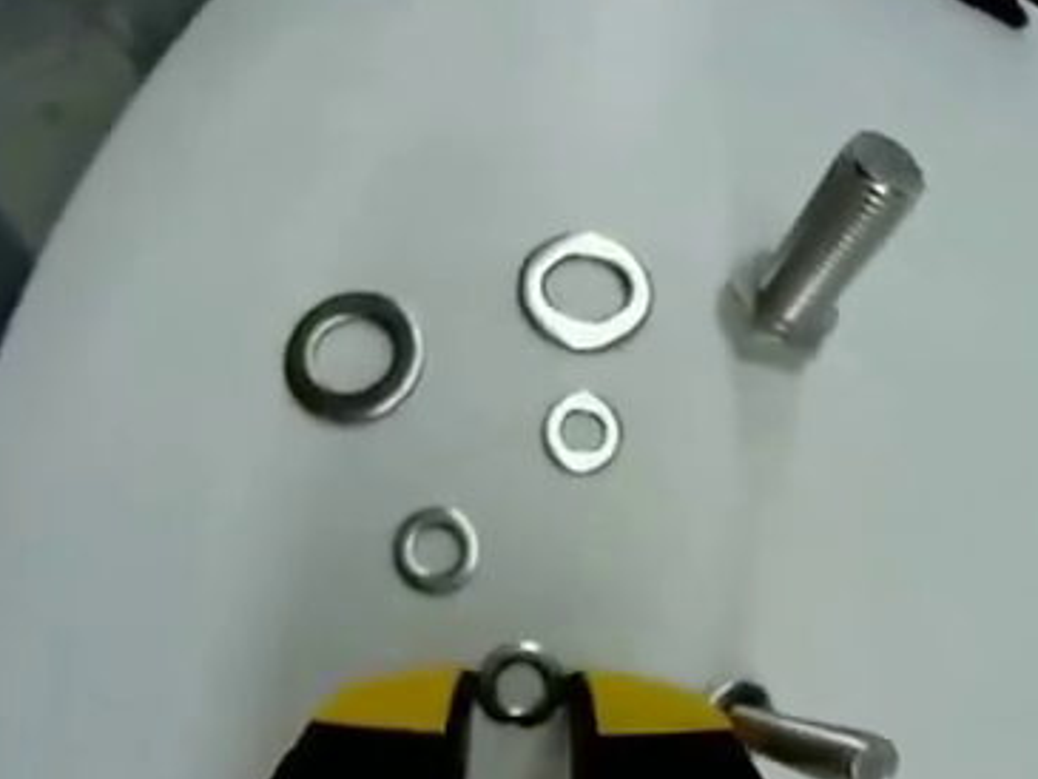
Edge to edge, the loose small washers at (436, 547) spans 1.9cm.
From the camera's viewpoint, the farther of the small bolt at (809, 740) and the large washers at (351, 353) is the large washers.
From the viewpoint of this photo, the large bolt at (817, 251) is 11.4cm away.
